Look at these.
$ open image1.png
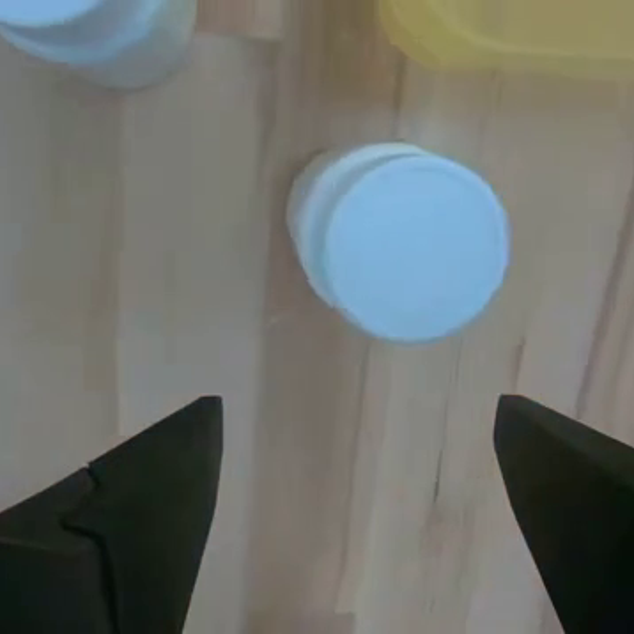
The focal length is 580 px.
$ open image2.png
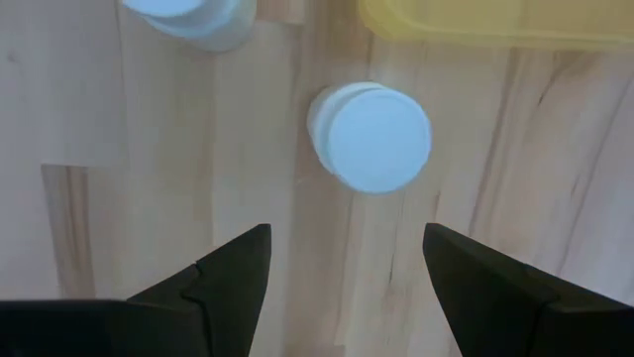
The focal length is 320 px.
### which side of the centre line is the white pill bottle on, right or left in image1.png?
left

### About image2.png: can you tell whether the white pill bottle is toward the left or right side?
left

